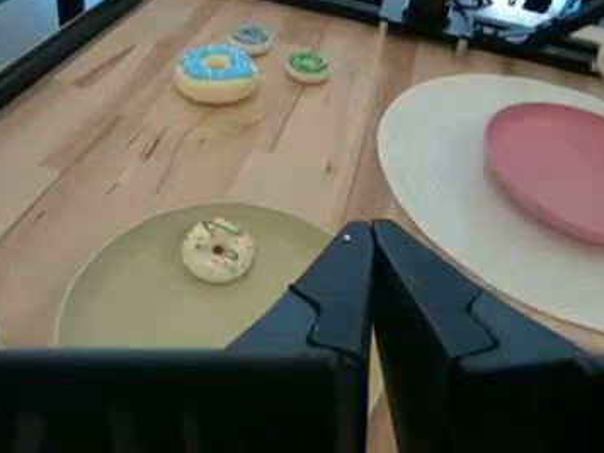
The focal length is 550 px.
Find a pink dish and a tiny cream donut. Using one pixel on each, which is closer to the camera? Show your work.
Pink dish: pixel (582, 171), depth ≈ 53.2 cm
Tiny cream donut: pixel (220, 251), depth ≈ 37.7 cm
Depths: 37.7 < 53.2
Closer: tiny cream donut
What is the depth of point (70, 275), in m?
0.37
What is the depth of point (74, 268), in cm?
37.2
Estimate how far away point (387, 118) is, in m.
0.57
